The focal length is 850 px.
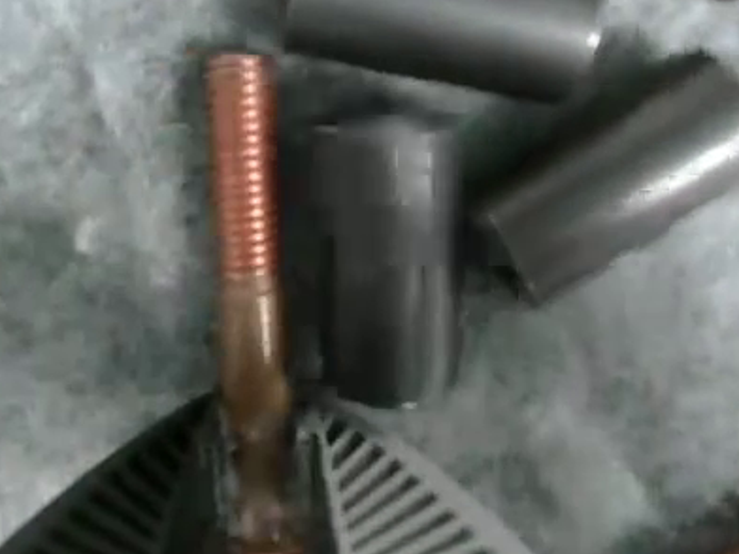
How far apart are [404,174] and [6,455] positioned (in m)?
0.071

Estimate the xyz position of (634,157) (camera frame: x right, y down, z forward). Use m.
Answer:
(0.034, -0.015, 0.115)

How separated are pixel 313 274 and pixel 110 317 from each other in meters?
0.030

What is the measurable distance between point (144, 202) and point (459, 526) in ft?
0.188

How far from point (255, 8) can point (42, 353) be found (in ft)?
0.182

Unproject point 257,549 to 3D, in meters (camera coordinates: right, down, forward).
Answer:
(-0.016, 0.039, 0.121)

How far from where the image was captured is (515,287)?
12.3cm

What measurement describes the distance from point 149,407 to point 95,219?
0.029 meters

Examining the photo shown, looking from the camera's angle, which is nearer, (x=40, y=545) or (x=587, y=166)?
(x=40, y=545)

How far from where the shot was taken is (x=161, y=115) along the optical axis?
10.9 cm

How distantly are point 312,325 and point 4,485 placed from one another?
0.171 feet

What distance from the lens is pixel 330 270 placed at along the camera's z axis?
0.116m

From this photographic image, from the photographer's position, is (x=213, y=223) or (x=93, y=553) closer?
(x=93, y=553)

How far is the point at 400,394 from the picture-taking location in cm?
11.7

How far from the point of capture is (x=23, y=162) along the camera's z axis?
10.8 cm

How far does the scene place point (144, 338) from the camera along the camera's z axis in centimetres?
11.7

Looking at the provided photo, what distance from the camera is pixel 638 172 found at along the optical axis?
0.115m

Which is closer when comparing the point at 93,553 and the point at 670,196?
the point at 93,553

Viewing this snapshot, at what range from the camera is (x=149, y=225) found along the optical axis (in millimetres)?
113

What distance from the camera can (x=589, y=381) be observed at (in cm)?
12.9

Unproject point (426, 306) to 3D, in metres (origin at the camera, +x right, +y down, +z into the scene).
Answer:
(0.008, 0.004, 0.115)
